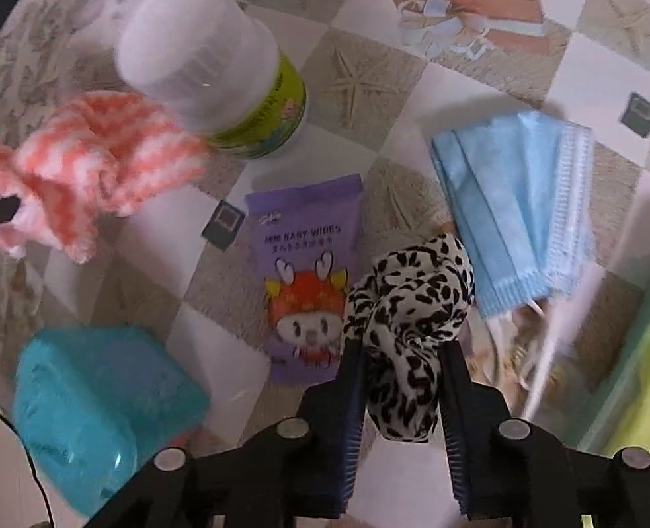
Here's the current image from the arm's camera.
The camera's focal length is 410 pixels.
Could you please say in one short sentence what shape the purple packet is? The purple packet is rectangular.
I need to know if the spot at (84, 400) is closer than 200 mm to the camera. yes
Estimate the camera's range to pixel (621, 147). (in millimetres) 169 mm
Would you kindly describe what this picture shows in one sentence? A black two-jawed gripper is at a leopard-print scrunchie above a checkered, starfish-patterned surface, with a purple baby wipes packet, a blue face mask, a white container with a green label, a pink striped cloth and a teal object around it.
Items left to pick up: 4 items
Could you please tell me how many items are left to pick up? There are 4 items left to pick up.
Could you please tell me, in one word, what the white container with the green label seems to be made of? Plastic
Tell me whether the purple wipes packet at (303, 281) is closer to the camera than the black-and-white leopard-print scrunchie at (410, 302). no
